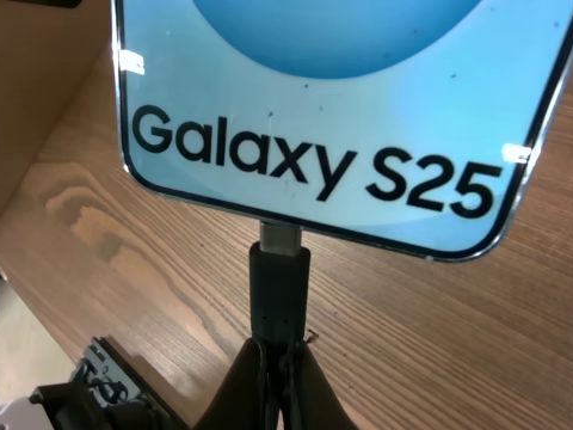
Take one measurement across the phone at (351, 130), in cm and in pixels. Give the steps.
Physical size ≈ 6.6 cm
Edges: (119, 130), (546, 130)
Size in the image = 546 - 119 = 427 px
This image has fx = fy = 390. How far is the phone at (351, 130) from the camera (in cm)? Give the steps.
Distance from the camera = focal length · physical size / size in the image = 390 · 6.6 / 427 = 6.0 cm
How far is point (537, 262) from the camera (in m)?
0.348
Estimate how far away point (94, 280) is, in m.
0.581
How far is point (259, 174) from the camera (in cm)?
6.3
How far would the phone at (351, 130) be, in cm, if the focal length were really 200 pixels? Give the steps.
Distance from the camera = focal length · physical size / size in the image = 200 · 6.6 / 427 = 3.1 cm
